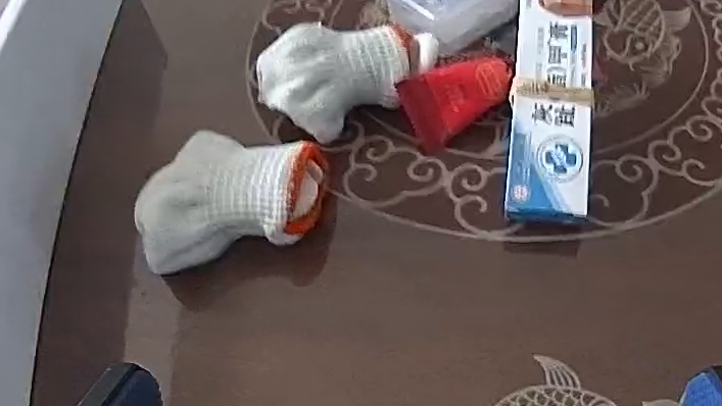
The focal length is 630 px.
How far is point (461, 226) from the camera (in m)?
0.325
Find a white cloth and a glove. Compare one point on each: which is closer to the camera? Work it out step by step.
White cloth: pixel (316, 74), depth ~ 34.0 cm
Glove: pixel (225, 189), depth ~ 30.7 cm
Compare the depths: 30.7 < 34.0
Closer to the camera: glove
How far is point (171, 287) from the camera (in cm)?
31.9
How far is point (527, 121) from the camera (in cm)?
31.5
